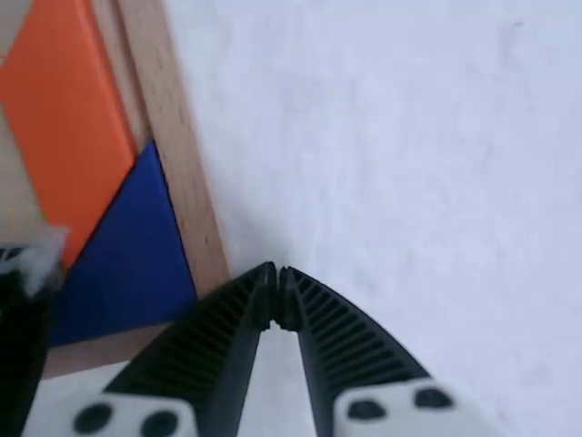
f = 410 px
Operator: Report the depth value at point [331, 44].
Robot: 108 mm
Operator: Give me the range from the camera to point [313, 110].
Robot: 111 mm
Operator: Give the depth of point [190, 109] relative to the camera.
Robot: 102 mm
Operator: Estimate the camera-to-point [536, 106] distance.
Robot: 117 mm
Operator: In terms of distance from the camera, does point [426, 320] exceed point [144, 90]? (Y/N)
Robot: Y
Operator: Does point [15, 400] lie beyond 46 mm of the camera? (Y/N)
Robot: Y
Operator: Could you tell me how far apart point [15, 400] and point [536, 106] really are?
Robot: 146 mm
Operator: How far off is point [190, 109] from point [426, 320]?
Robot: 94 mm
